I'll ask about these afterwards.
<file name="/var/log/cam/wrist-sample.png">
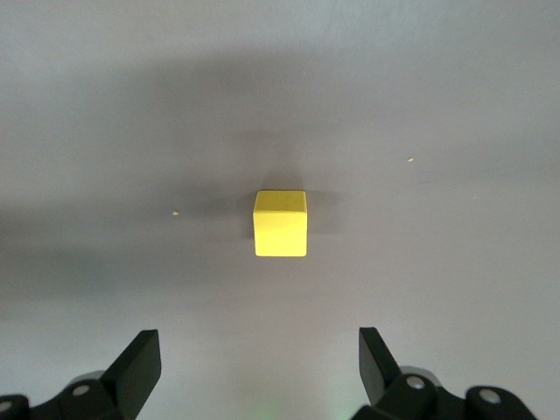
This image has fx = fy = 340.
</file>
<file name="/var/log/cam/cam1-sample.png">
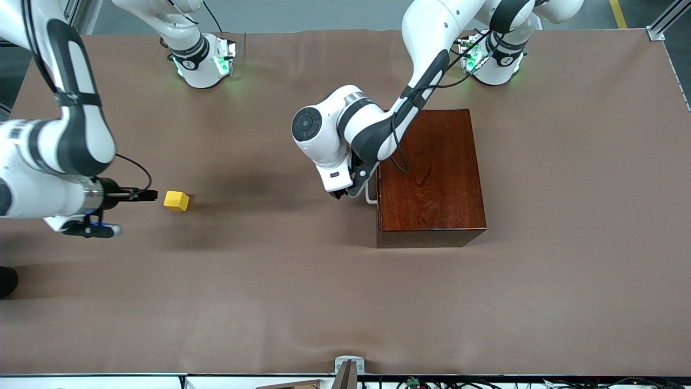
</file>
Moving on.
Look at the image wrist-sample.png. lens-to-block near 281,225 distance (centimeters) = 31.4
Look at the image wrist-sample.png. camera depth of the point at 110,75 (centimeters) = 30.4
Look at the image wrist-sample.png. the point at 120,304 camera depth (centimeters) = 43.2
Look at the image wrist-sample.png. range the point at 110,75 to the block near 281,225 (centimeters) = 20.6
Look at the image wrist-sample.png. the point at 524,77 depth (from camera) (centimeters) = 29.0
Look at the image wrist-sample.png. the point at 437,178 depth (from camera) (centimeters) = 33.6
